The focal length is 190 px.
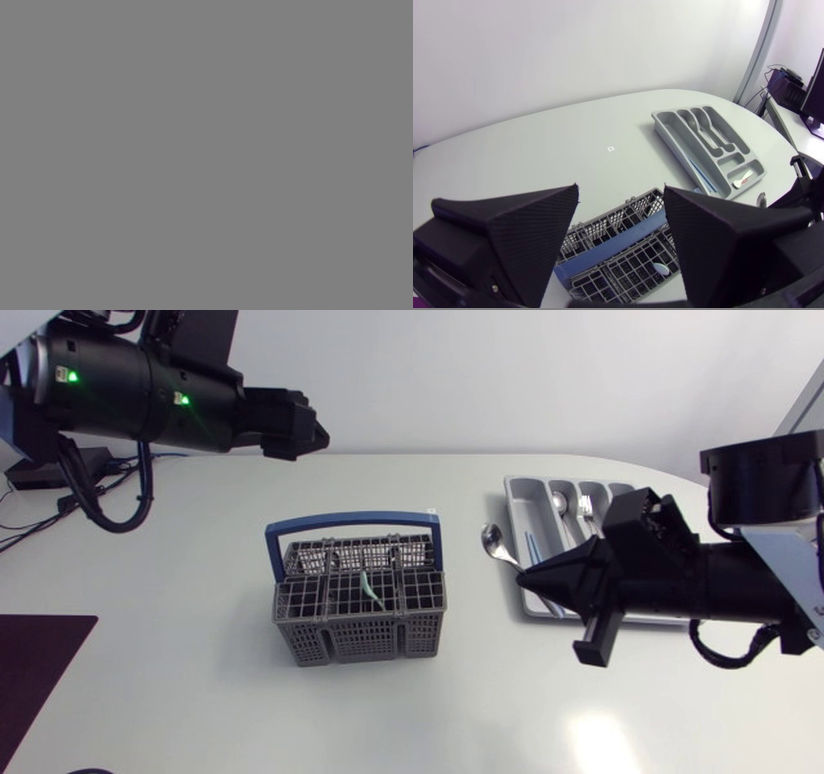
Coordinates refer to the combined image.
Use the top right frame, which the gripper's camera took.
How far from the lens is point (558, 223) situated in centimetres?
8.6

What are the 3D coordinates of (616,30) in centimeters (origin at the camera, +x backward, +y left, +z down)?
(-57.0, 1.3, -42.3)

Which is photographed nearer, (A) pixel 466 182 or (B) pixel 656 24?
(A) pixel 466 182

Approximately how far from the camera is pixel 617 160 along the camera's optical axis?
1.775ft

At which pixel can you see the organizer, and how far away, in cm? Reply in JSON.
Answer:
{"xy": [664, 128], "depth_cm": 56.4}

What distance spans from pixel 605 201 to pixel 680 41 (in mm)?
717

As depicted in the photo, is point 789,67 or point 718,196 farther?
point 789,67

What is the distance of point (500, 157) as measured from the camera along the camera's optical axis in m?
0.50

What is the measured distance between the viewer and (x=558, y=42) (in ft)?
1.71

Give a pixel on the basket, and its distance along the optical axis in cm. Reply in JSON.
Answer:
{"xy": [621, 249], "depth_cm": 17.8}

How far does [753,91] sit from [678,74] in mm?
794

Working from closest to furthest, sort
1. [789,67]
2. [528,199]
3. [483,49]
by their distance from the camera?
[528,199] < [483,49] < [789,67]

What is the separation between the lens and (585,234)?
10.98 inches

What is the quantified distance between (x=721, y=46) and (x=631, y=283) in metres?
1.11

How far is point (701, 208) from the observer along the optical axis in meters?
0.06

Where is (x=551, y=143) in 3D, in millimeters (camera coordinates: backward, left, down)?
(-560, 200, -27)

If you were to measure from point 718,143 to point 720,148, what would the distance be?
7.7 centimetres

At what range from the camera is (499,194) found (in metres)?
0.42

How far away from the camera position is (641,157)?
557 mm
